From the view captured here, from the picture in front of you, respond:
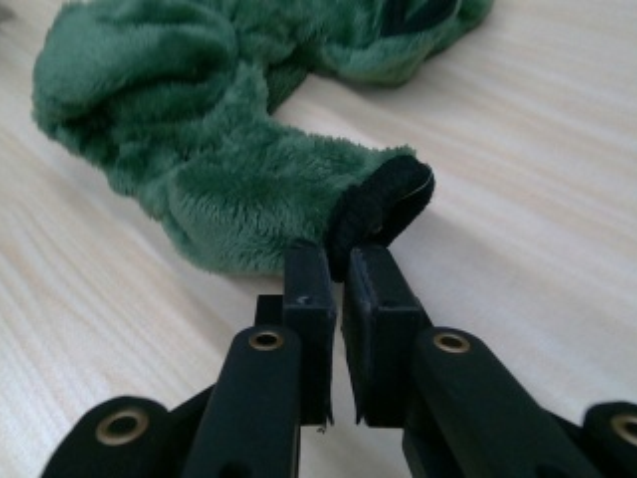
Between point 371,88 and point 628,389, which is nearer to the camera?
point 628,389

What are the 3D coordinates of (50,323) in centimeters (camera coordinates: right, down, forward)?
(-10.0, 3.1, 15.4)

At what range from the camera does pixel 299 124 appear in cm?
19.9

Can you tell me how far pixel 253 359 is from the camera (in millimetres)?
64

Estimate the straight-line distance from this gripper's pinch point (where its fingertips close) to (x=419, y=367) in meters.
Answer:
0.05

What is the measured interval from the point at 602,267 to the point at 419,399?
11.6cm

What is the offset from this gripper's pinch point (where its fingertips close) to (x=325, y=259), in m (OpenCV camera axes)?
(0.000, -0.002, -0.022)

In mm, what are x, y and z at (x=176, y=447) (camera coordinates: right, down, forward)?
(-19, 28, 56)

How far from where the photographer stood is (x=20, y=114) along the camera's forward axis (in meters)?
0.22

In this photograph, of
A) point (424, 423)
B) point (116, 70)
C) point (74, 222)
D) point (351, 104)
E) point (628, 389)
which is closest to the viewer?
point (424, 423)

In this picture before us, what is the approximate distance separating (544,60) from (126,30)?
18.5cm

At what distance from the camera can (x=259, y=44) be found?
19.3cm

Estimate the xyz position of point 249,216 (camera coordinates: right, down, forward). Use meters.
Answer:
(-0.019, -0.006, 0.116)

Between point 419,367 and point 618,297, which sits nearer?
point 419,367

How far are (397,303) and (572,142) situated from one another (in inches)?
5.86

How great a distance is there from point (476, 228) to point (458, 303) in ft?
0.10

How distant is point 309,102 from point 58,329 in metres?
0.14

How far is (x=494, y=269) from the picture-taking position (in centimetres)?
15.5

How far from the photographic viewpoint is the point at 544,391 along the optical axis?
132 mm

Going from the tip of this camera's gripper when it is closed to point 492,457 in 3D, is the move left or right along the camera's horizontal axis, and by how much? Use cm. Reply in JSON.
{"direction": "right", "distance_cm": 1.8}

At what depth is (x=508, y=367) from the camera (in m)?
0.14

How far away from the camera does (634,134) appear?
0.18 metres

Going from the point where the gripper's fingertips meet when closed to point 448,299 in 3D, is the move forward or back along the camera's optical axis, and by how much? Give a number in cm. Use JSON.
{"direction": "forward", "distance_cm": 3.7}

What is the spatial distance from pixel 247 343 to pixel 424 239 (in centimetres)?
10.9

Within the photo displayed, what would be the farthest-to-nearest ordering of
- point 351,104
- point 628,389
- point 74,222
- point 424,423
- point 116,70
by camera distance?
point 351,104 > point 74,222 > point 116,70 > point 628,389 > point 424,423

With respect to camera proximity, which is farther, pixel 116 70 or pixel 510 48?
pixel 510 48

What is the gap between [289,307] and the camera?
74 millimetres
